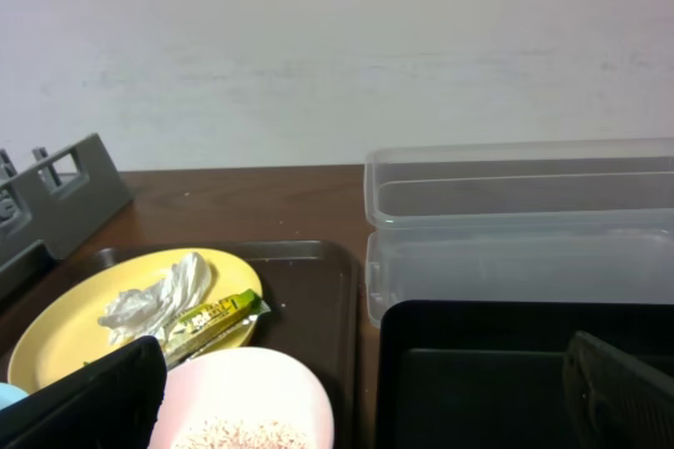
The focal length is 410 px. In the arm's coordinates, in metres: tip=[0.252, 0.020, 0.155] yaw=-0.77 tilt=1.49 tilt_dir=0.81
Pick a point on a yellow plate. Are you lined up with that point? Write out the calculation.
Yellow plate: pixel (64, 338)
Where the gripper would land if lowered straight down: below the image
Error right in the image ≈ -0.251 m
Error up in the image ≈ 0.171 m
Image right, in the arm's axes = (cos(yaw), sin(yaw)) = (cos(-0.77), sin(-0.77)) = (0.718, -0.696)
Image up, in the arm's axes = (-sin(yaw), cos(yaw)) = (0.696, 0.718)
Move = error right · image right + error up · image up = -0.251 · (0.718, -0.696) + 0.171 · (0.696, 0.718) = (-0.061, 0.297) m
Goal = tip + move = (0.252, 0.020) + (-0.061, 0.297) = (0.191, 0.317) m
Length of the move = √((-0.061)² + 0.297²) = 0.303 m
Lined up (within 0.02 m)? 0.303 ≥ 0.02, so no
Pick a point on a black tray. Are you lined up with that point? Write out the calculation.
Black tray: pixel (472, 393)
Where the gripper would land if lowered straight down: below the image
Error right in the image ≈ 0.065 m
Error up in the image ≈ 0.114 m
Image right, in the arm's axes = (cos(yaw), sin(yaw)) = (cos(-0.77), sin(-0.77)) = (0.718, -0.696)
Image up, in the arm's axes = (-sin(yaw), cos(yaw)) = (0.696, 0.718)
Move = error right · image right + error up · image up = 0.065 · (0.718, -0.696) + 0.114 · (0.696, 0.718) = (0.126, 0.037) m
Goal = tip + move = (0.252, 0.020) + (0.126, 0.037) = (0.378, 0.057) m
Length of the move = √(0.126² + 0.037²) = 0.131 m
Lined up (within 0.02 m)? 0.131 ≥ 0.02, so no
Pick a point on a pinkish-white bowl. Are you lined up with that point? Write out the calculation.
Pinkish-white bowl: pixel (244, 382)
Where the gripper would land if lowered straight down: below the image
Error right in the image ≈ -0.080 m
Error up in the image ≈ 0.104 m
Image right, in the arm's axes = (cos(yaw), sin(yaw)) = (cos(-0.77), sin(-0.77)) = (0.718, -0.696)
Image up, in the arm's axes = (-sin(yaw), cos(yaw)) = (0.696, 0.718)
Move = error right · image right + error up · image up = -0.080 · (0.718, -0.696) + 0.104 · (0.696, 0.718) = (0.015, 0.130) m
Goal = tip + move = (0.252, 0.020) + (0.015, 0.130) = (0.267, 0.150) m
Length of the move = √(0.015² + 0.130²) = 0.131 m
Lined up (within 0.02 m)? 0.131 ≥ 0.02, so no
